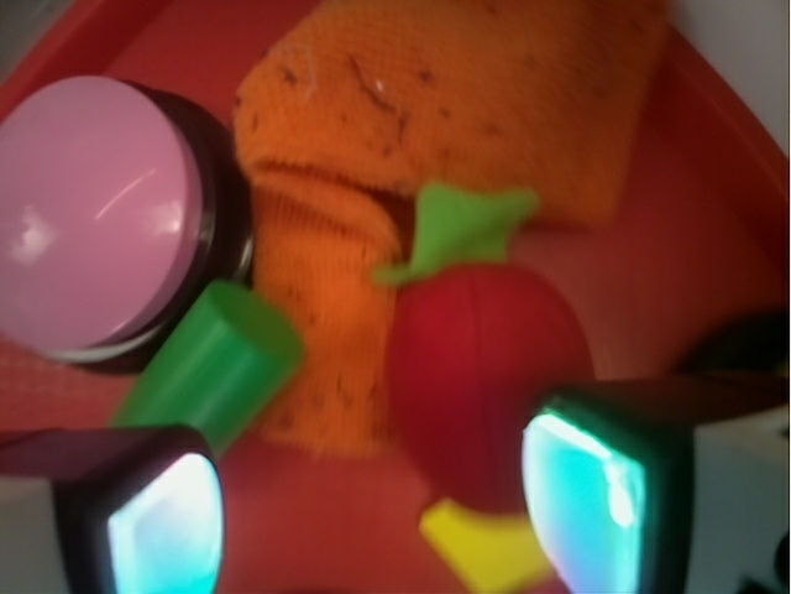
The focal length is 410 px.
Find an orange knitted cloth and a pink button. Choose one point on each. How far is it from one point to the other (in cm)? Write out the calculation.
Orange knitted cloth: at (457, 111), depth ≈ 8.6 cm
Pink button: at (88, 210), depth ≈ 9.2 cm
Gap across the image ≈ 8.7 cm
Depth gap = 9.2 − 8.6 = 0.6 cm
Straight-line distance = √(gap across the image² + depth gap²) = √(8.7² + 0.6²) = 8.7 cm
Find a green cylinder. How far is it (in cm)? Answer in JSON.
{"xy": [210, 370], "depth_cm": 8.7}
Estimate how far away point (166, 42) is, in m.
0.13
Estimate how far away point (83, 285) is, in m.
0.09
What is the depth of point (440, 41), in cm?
8.2
